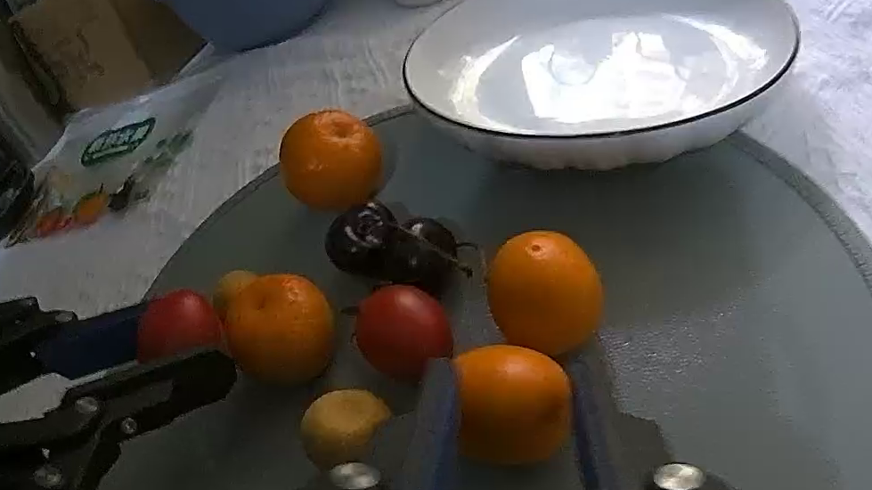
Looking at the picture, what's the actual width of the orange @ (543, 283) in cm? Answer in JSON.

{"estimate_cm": 3.1}

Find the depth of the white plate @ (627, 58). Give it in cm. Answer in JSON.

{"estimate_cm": 24.8}

